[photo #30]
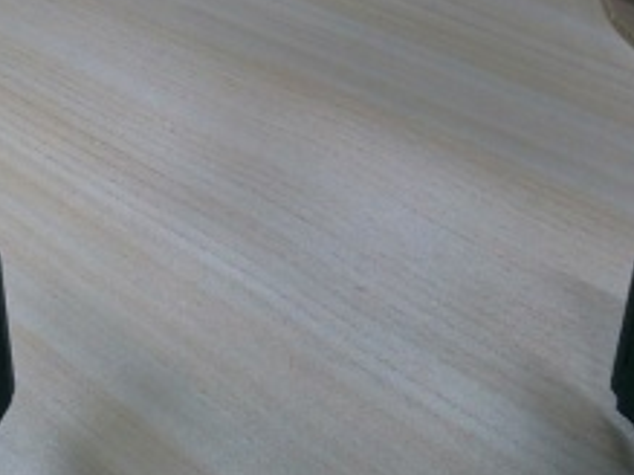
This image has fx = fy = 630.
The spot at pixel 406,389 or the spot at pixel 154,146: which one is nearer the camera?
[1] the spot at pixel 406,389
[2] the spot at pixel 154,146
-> 1
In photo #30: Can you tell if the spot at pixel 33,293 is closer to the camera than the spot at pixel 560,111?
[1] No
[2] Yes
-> 2
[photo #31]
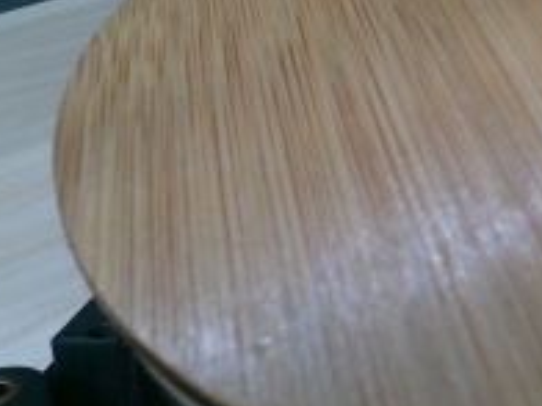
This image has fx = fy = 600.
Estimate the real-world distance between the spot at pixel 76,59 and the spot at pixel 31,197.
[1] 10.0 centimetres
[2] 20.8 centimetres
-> 1
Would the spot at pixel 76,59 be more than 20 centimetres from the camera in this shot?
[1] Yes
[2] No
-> 1
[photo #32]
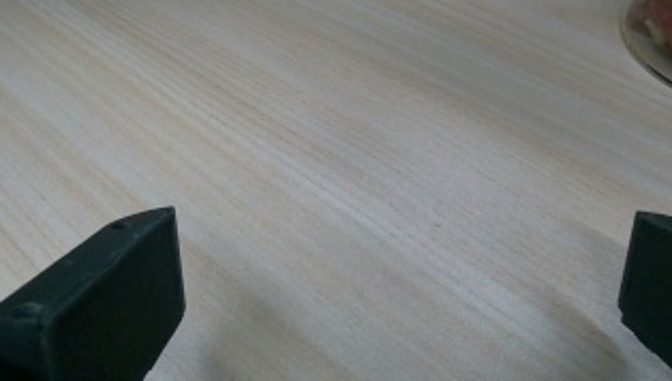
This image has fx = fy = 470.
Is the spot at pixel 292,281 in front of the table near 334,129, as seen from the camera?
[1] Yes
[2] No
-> 1
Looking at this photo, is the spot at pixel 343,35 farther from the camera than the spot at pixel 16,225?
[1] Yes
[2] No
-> 1
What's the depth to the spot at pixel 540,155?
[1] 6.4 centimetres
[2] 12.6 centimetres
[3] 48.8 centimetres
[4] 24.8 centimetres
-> 2
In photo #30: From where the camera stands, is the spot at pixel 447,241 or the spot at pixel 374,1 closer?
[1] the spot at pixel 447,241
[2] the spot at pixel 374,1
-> 1
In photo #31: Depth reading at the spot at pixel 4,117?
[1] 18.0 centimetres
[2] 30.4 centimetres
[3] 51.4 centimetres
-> 2
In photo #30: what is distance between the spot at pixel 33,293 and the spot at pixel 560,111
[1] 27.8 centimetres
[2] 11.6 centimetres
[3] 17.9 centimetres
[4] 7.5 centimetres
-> 2
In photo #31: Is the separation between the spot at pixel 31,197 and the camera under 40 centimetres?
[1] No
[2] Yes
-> 2
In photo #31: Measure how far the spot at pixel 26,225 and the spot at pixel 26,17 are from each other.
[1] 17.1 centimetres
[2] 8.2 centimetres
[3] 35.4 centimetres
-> 1
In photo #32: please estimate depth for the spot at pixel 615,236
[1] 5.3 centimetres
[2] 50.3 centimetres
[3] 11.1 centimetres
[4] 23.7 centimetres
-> 3
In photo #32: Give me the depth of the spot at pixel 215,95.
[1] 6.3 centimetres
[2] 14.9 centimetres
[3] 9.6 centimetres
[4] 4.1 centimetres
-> 2
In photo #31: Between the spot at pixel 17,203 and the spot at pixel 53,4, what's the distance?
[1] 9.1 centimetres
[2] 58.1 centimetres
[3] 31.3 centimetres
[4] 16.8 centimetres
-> 4
